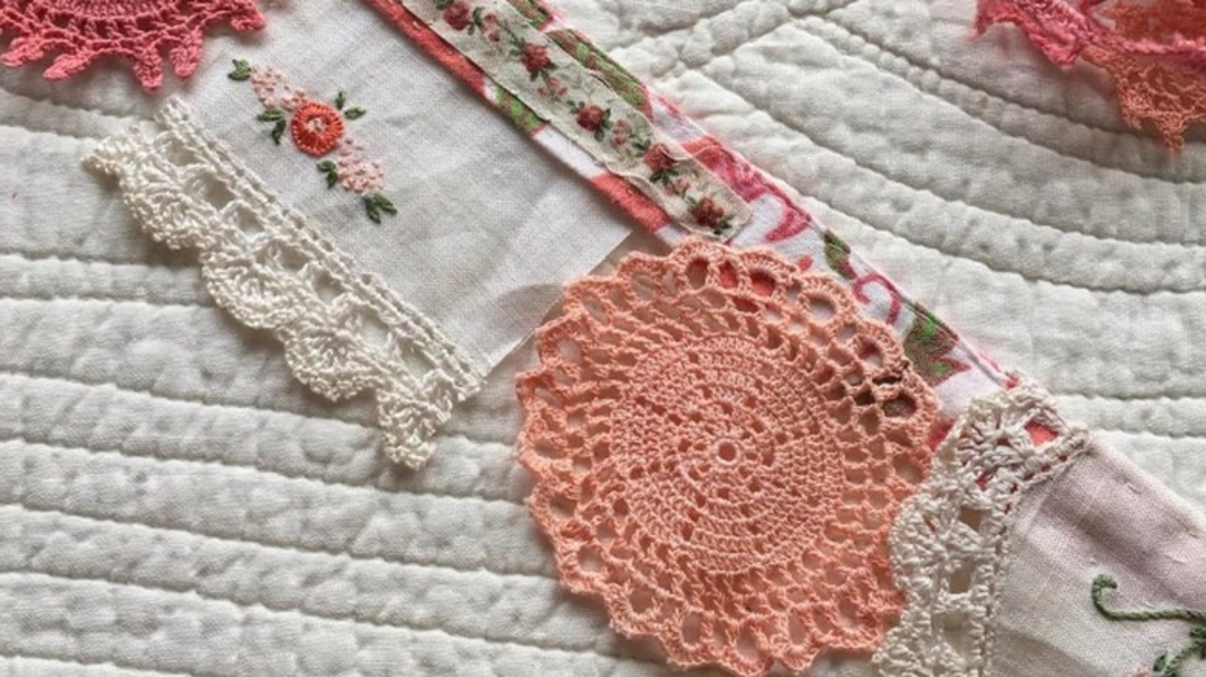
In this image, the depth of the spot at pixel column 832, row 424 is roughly 42.2 centimetres.
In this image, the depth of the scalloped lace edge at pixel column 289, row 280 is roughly 43.2 centimetres.
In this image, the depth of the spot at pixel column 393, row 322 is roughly 43.1 centimetres.
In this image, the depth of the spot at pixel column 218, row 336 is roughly 43.4 centimetres.
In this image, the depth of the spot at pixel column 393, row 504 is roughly 42.8 centimetres.
